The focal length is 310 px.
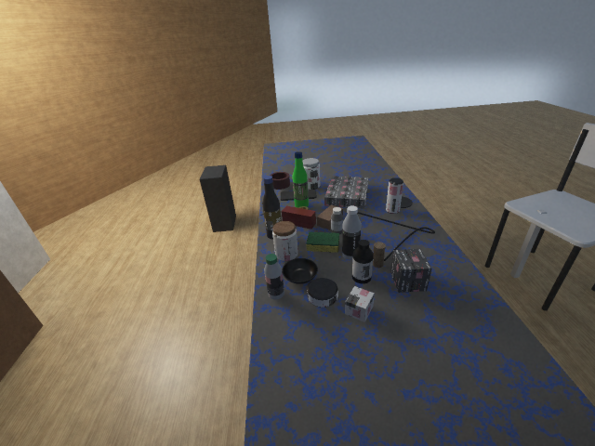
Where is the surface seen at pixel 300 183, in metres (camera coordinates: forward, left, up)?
(1.224, -0.013, 0.158)

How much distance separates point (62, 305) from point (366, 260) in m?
2.02

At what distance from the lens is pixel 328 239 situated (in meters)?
1.04

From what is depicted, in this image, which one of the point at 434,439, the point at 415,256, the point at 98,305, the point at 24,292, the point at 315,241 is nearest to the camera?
the point at 434,439

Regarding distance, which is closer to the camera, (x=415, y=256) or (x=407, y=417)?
(x=407, y=417)

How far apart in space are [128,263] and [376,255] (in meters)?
1.98

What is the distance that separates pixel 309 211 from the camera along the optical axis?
1.15 meters

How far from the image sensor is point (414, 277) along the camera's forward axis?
827 millimetres

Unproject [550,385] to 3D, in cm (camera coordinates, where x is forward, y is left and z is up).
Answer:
(62.3, -51.4, -32.9)

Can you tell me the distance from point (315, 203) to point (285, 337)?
67.2cm

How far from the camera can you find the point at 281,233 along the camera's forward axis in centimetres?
94.2

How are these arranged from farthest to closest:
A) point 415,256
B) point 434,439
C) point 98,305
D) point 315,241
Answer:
point 98,305
point 315,241
point 415,256
point 434,439

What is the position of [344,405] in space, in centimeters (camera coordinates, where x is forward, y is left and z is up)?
(61.5, -9.4, -36.6)

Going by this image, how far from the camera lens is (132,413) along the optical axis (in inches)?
52.97

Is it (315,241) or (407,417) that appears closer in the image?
(407,417)

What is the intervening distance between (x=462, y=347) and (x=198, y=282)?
1673 mm

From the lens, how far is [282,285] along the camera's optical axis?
2.804ft

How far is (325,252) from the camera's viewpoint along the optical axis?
1.03 metres

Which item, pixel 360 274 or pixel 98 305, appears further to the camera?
pixel 98 305

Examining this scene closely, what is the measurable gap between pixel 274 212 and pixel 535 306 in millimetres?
1601

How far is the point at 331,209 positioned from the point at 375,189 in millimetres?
319

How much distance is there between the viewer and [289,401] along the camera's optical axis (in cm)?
62.8

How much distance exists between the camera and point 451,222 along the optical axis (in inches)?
95.14
